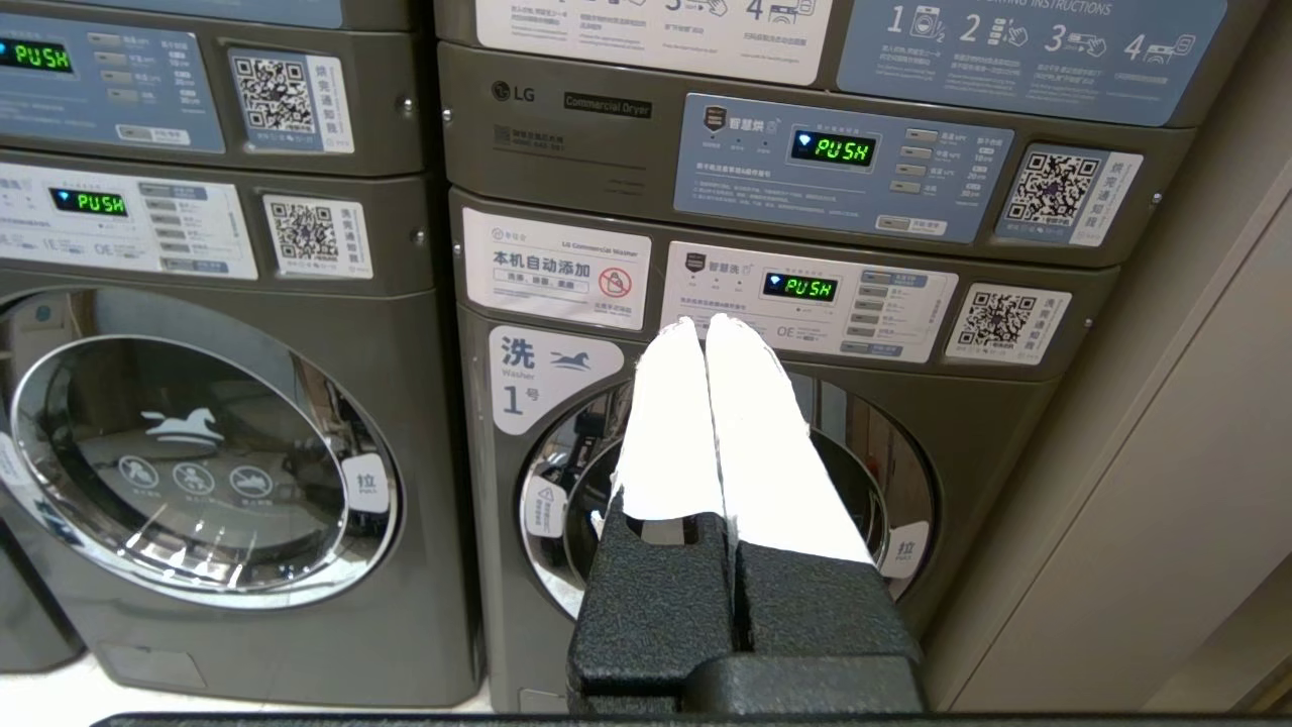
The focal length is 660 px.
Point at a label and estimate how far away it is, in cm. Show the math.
Pixel: (1070, 59)
Edge pixels: (841, 63), (1199, 63)
Size in pixels = 1199 − 841 = 358 px
Physical size ≈ 29.5 cm
Depth = focal length × physical size / size in pixels = 660 × 29.5 / 358 = 54.4 cm
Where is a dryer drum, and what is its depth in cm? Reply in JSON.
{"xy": [186, 432], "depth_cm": 84.3}
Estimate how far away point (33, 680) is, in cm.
118.2
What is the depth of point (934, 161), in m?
0.57
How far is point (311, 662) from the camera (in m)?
1.10
